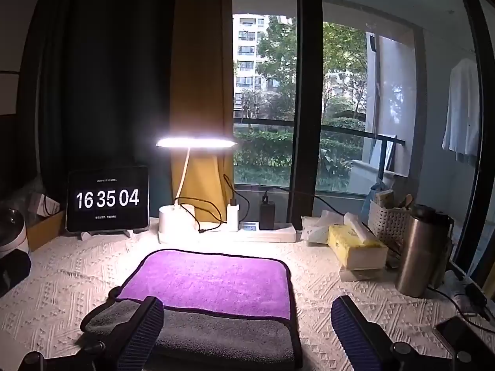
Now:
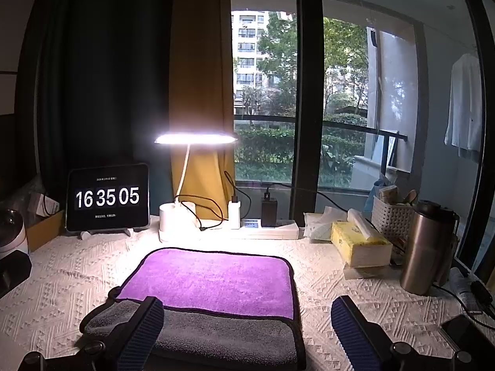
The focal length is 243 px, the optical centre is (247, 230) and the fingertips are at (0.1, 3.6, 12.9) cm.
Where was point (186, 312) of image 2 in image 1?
[185, 312]
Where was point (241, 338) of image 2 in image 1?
[240, 338]
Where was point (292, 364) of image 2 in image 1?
[289, 363]
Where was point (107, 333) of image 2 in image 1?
[108, 331]
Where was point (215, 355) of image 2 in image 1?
[214, 354]
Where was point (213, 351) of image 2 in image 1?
[213, 350]
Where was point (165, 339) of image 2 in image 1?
[165, 338]
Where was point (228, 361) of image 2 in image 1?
[227, 359]
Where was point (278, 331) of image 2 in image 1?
[276, 331]
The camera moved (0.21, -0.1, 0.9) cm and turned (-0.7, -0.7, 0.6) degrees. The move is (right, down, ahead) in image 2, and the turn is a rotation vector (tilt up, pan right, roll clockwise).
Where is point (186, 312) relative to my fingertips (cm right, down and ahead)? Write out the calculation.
Match in image 1: (185, 312)
Lens distortion: small
Without the rotation = (185, 312) rotated by (0.7, 0.7, -0.6) degrees = (189, 309)
Parallax in x = 189 - 186 = 3 px, too small to triangulate
Estimated depth ≈ 33.4 cm
Right of the camera ≈ -9.0 cm
Down from the camera ≈ 12.1 cm
Offset = (right, down, depth) - fingertips = (-9.0, 12.1, 33.4) - (0.1, 3.6, 12.9) = (-9.1, 8.5, 20.5) cm
Would the fingertips close on that exact spot? no
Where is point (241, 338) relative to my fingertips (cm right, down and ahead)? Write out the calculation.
Match in image 1: (240, 338)
Lens distortion: small
Without the rotation = (240, 338) rotated by (0.7, 0.7, -0.6) degrees = (244, 334)
Parallax in y = 334 - 338 = -4 px, too small to triangulate
Estimated depth ≈ 29.0 cm
Right of the camera ≈ -0.7 cm
Down from the camera ≈ 13.9 cm
Offset = (right, down, depth) - fingertips = (-0.7, 13.9, 29.0) - (0.1, 3.6, 12.9) = (-0.8, 10.3, 16.1) cm
Would the fingertips close on that exact spot? no
